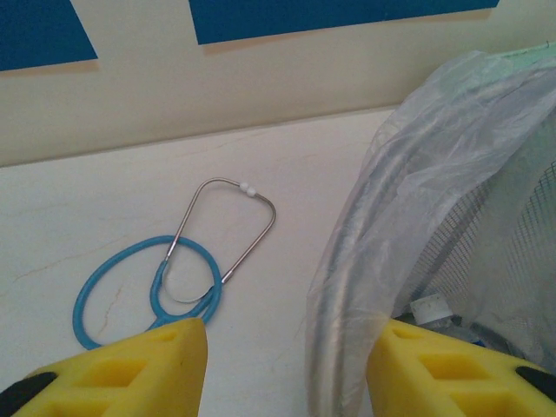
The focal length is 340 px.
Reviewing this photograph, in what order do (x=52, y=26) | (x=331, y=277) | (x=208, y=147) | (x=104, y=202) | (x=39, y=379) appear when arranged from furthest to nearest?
(x=208, y=147) > (x=104, y=202) > (x=52, y=26) > (x=331, y=277) > (x=39, y=379)

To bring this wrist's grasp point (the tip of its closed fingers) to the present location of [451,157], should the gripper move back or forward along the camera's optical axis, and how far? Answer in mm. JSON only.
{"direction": "forward", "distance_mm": 25}

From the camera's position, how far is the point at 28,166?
0.487m

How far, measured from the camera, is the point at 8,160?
1.651ft

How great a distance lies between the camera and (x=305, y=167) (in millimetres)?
479

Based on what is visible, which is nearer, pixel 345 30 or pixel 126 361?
pixel 126 361

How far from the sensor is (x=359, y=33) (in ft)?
1.517

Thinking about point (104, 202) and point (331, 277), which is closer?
point (331, 277)

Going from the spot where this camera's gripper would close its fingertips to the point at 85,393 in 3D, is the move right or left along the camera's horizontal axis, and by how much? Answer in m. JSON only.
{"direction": "left", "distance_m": 0.035}

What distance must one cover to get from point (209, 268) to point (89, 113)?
0.934 feet

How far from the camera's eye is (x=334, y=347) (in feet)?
0.266

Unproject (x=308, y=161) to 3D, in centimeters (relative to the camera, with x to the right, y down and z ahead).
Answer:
(4.3, -6.6, 48.6)

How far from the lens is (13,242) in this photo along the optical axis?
418 mm

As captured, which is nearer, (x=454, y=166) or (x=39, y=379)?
(x=39, y=379)

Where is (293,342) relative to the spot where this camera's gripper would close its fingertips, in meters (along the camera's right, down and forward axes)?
(0.013, 0.102, 0.254)

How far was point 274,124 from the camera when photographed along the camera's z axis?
531mm

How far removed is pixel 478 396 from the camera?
58 millimetres

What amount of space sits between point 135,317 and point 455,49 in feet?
1.879

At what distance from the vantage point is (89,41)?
40.0 centimetres

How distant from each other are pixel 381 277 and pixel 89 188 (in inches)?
18.47

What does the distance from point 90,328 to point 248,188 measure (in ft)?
0.782

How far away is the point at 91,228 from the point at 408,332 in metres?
0.437

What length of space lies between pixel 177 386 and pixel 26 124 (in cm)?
53.4

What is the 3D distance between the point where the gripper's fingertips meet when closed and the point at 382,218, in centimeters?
4.5

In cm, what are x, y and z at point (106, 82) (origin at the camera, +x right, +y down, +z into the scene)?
(-22.5, -16.4, 44.3)

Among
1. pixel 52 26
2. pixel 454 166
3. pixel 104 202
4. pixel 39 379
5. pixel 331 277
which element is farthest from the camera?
pixel 104 202

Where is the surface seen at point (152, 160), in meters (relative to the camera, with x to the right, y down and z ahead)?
(-0.181, -0.068, 0.490)
